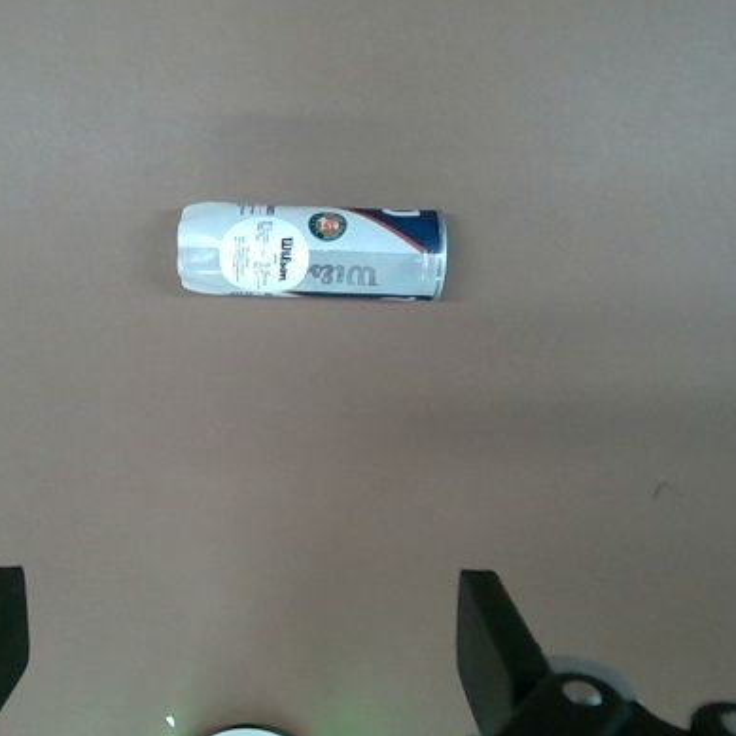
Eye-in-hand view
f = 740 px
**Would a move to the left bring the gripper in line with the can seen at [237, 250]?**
Yes

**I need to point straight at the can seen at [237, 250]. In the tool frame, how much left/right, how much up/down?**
Left 0.030 metres, then up 0.092 metres

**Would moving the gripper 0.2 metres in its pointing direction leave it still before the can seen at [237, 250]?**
Yes

